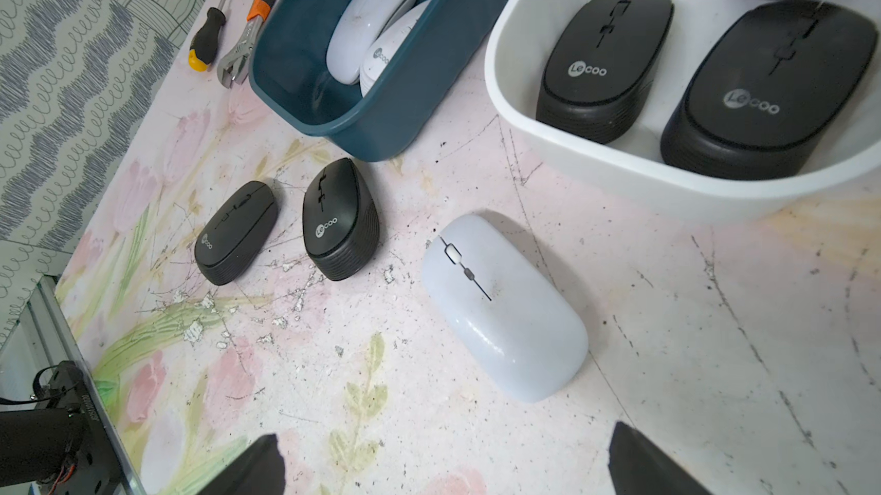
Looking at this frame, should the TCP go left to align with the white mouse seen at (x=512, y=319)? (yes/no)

no

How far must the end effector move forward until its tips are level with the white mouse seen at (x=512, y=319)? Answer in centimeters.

8.6 centimeters

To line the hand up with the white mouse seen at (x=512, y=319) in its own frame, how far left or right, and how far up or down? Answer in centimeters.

right by 3.5 centimeters, down by 2.2 centimeters

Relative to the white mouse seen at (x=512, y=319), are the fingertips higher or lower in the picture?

lower

